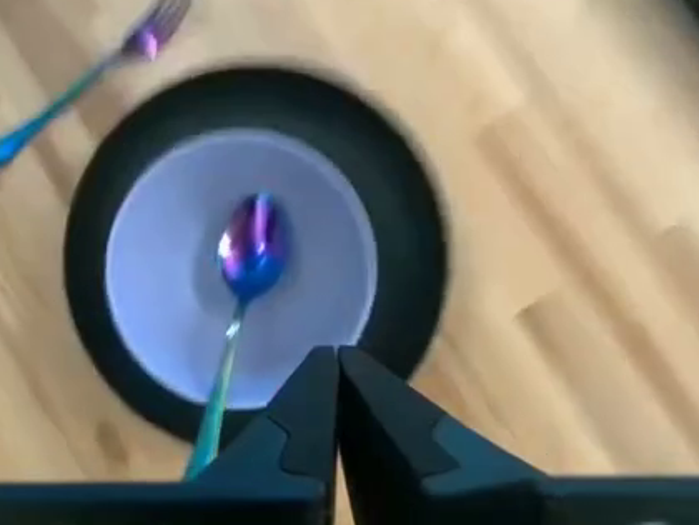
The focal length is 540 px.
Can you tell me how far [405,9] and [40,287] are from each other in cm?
32.6

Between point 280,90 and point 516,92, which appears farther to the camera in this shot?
point 516,92

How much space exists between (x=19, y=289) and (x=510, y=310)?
0.351m

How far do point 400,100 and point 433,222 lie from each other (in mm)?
92

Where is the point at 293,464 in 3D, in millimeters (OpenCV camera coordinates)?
(-6, 23, 61)

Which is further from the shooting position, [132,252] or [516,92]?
[516,92]

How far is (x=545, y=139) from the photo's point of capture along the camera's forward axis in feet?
1.201

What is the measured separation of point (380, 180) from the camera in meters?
0.332

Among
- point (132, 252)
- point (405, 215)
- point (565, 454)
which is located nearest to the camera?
point (132, 252)

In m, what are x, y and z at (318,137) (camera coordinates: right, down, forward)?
(-0.020, -0.076, 0.331)

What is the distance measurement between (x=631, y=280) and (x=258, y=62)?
28.4 cm

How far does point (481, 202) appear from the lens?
14.44 inches

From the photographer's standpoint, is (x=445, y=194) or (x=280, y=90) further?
(x=445, y=194)

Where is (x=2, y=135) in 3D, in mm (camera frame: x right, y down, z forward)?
(-262, -96, 381)

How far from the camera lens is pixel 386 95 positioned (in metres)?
0.371

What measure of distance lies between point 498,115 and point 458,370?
169 mm

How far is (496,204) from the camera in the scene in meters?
0.366

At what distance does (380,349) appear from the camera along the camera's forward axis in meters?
0.334

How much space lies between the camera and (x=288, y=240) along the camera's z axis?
337 mm

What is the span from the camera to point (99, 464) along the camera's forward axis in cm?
37.3

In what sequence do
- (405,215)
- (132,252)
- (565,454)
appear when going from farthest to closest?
(565,454), (405,215), (132,252)

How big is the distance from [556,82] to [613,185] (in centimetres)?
7.5

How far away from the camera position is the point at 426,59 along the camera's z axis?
1.214 feet
